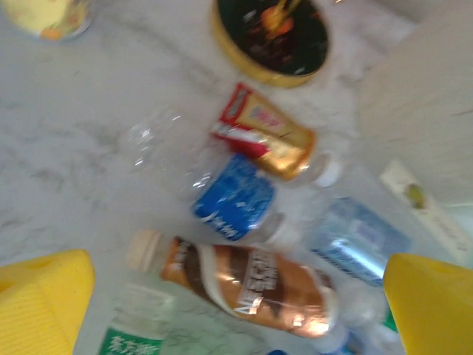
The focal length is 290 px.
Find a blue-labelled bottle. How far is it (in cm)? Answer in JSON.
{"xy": [235, 196], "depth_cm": 21.8}
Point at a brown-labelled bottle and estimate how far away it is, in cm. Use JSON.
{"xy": [251, 285], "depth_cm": 21.0}
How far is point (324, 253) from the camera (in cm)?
27.2
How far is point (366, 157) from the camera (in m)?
0.284
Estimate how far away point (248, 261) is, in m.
0.219
